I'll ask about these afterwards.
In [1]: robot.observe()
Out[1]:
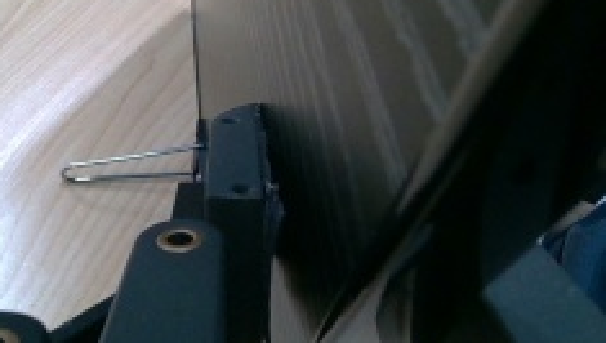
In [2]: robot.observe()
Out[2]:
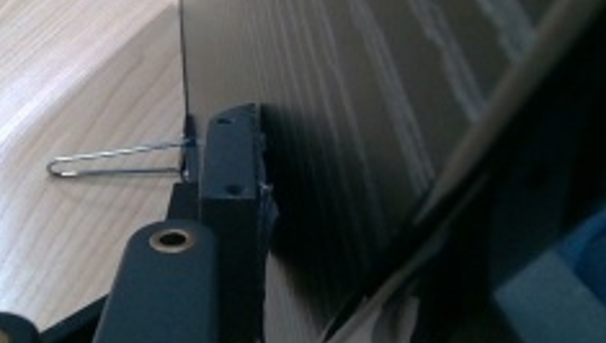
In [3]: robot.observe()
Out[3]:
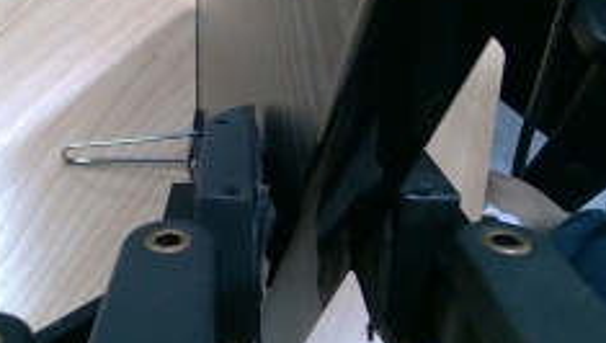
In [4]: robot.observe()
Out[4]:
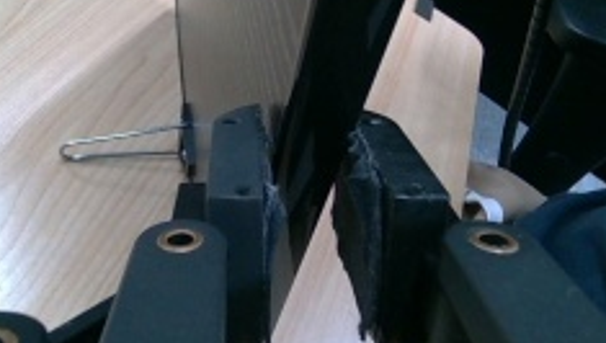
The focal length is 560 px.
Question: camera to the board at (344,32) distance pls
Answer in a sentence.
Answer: The camera sees the board at (344,32) at a depth of 3.1 inches.

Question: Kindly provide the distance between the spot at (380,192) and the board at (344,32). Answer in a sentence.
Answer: Going straight from the spot at (380,192) to the board at (344,32) covers 0.9 inches.

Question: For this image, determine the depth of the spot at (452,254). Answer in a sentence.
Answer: Judging by eye, the spot at (452,254) is 2.9 inches from the camera.

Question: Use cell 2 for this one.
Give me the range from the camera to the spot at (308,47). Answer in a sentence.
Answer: The distance from the camera to the spot at (308,47) is 3.4 inches.

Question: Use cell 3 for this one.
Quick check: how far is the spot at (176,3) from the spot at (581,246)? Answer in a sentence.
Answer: Measured in 3D, the distance from the spot at (176,3) to the spot at (581,246) is 12.4 inches.

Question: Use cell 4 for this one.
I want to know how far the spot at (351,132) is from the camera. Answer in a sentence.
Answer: The estimated depth of the spot at (351,132) from the camera is 3.7 inches.

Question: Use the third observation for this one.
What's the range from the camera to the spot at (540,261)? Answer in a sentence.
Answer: The z-distance from the camera to the spot at (540,261) is 2.9 inches.

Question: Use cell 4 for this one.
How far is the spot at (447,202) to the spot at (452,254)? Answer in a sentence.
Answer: The distance of the spot at (447,202) from the spot at (452,254) is about 0.4 inches.

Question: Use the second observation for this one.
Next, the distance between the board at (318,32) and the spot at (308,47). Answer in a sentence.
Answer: The distance of the board at (318,32) from the spot at (308,47) is about 0.2 inches.

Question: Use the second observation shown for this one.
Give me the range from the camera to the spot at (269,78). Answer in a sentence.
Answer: The spot at (269,78) lies at roughly 4.6 inches from the camera.

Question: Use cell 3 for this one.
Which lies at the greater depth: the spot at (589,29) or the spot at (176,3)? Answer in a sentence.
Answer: Comparing the spot at (176,3) and the spot at (589,29), the more distant object is the spot at (589,29).

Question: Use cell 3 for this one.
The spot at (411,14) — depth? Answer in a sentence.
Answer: From the lens, the spot at (411,14) is about 2.4 inches away.

